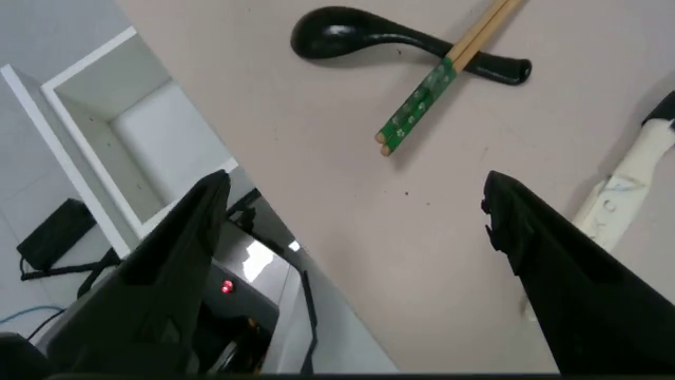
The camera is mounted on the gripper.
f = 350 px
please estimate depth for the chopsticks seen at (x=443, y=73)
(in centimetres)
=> 22.0cm.
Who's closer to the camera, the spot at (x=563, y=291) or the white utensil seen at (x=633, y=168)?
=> The spot at (x=563, y=291).
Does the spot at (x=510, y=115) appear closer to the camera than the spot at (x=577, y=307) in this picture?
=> No.
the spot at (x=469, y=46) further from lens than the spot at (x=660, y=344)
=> Yes.
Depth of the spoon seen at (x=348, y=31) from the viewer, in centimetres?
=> 23.3cm.
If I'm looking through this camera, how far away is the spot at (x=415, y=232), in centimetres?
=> 22.6cm.
